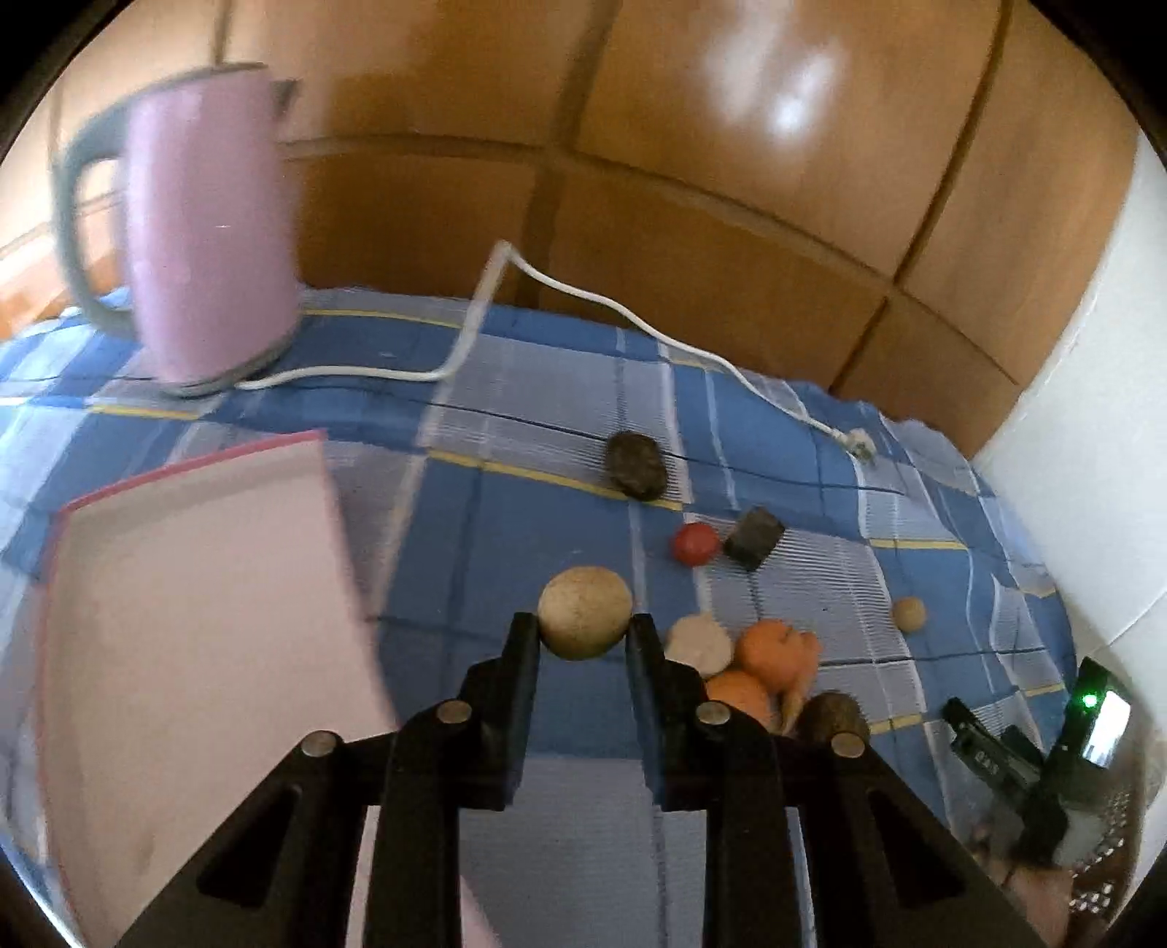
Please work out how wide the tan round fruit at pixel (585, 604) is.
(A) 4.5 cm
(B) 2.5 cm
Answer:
B
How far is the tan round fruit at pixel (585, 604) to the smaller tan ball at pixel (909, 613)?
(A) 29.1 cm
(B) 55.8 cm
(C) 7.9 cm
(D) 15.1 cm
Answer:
A
